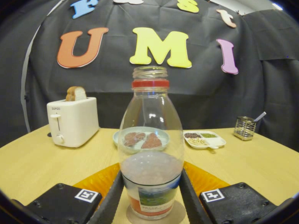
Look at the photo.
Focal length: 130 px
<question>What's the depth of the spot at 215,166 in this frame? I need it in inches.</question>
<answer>It's roughly 10.4 in from the lens.</answer>
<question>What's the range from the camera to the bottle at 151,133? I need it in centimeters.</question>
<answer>9.4 cm or so.</answer>
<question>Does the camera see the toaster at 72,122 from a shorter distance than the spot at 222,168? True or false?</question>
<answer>false</answer>
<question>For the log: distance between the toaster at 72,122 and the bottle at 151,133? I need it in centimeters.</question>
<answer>About 32.4 cm, straight-line.</answer>
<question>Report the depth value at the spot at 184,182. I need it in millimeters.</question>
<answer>Approximately 97 mm.</answer>
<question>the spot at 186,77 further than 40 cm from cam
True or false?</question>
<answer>true</answer>
